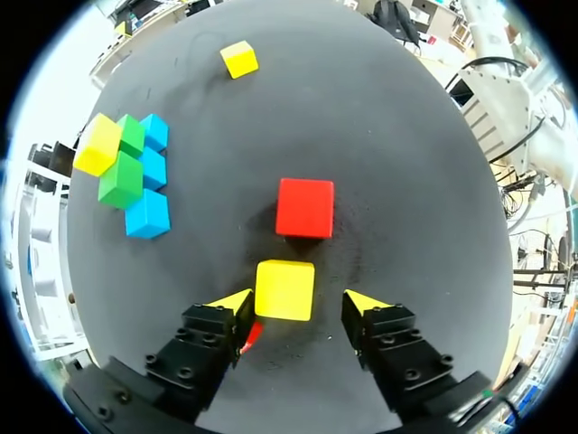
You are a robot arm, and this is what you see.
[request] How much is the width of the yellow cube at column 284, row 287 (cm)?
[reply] about 3.1 centimetres
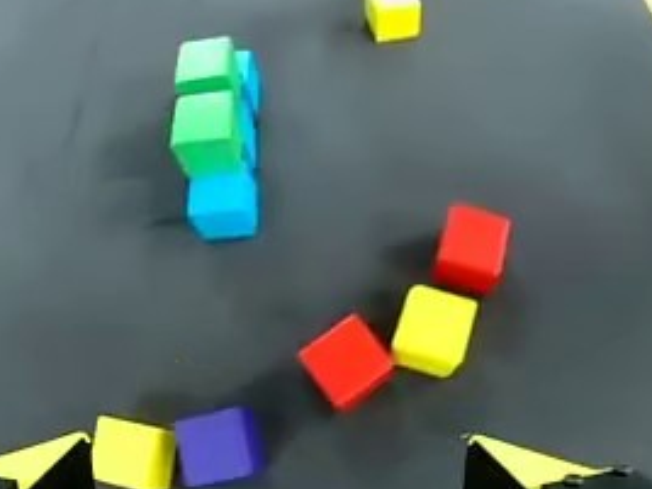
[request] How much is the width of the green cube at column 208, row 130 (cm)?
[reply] about 3.4 centimetres
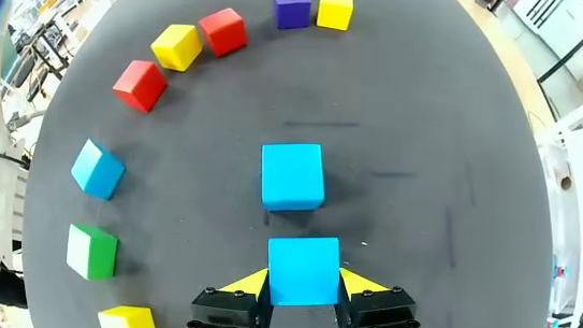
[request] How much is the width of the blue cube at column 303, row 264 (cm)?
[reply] about 3.0 centimetres
